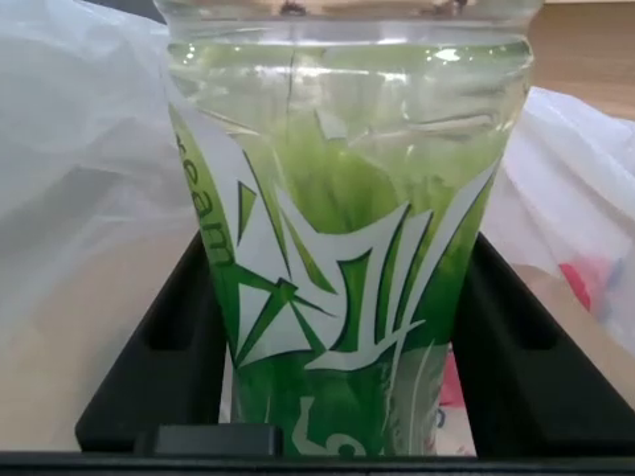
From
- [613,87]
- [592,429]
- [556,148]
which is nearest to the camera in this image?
[592,429]

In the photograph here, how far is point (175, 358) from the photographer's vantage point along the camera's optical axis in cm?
7.4

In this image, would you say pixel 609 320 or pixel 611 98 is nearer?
pixel 609 320

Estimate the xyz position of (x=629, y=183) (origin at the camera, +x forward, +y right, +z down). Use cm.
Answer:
(17.8, 12.7, -2.2)

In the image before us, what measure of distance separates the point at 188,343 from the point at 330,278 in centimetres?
2.9

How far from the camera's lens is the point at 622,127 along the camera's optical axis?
0.183 metres

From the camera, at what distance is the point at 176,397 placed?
0.219 ft

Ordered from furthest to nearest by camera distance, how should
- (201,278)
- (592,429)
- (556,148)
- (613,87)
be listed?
1. (613,87)
2. (556,148)
3. (201,278)
4. (592,429)

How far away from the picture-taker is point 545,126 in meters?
0.182

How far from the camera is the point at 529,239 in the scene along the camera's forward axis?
0.646 feet

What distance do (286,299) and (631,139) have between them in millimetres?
178

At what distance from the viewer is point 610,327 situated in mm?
188

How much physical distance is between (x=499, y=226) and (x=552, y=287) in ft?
0.133

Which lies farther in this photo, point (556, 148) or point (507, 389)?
point (556, 148)

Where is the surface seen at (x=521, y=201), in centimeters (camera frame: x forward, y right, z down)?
(19.0, 8.9, -1.6)

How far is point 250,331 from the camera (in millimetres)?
84

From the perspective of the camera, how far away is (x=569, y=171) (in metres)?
0.183

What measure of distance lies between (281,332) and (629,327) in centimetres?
16.9

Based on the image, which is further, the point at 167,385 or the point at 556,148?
the point at 556,148

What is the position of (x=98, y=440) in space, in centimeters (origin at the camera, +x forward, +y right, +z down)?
(6.1, -3.2, 2.9)

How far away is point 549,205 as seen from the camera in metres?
0.189

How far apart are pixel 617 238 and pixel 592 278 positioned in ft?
0.066

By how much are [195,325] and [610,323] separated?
18.5 cm
